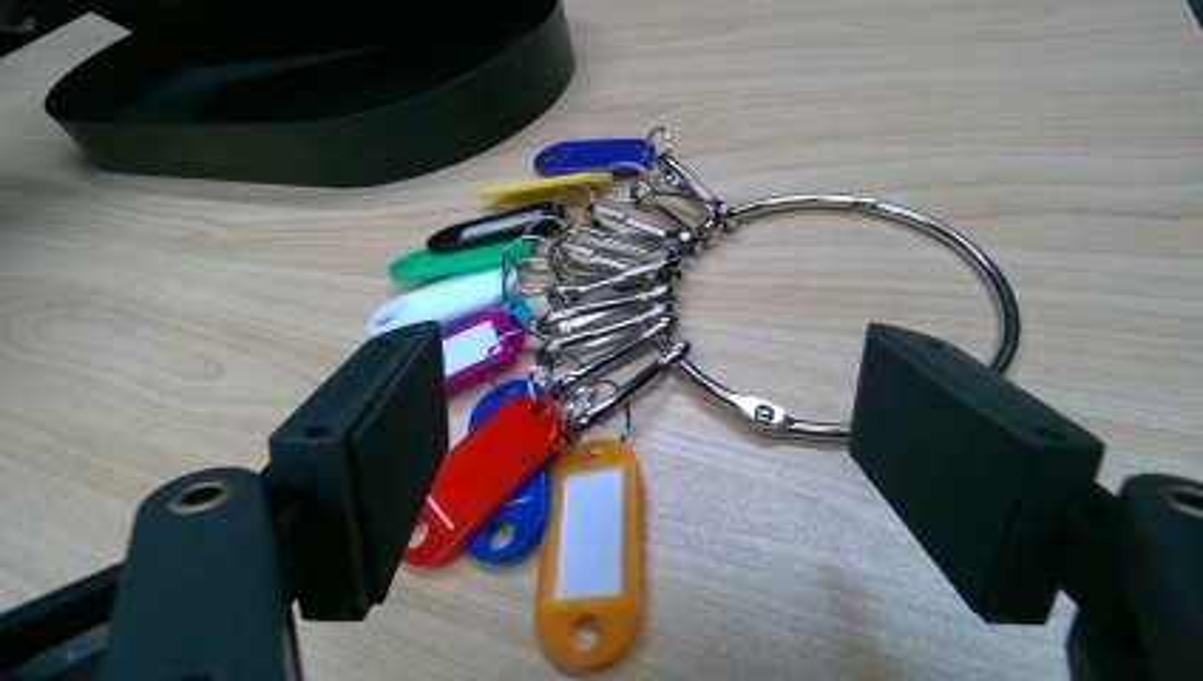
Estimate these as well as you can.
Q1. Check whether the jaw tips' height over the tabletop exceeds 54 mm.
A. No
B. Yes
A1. A.

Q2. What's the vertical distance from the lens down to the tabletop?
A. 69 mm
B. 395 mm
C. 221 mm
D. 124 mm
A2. D.

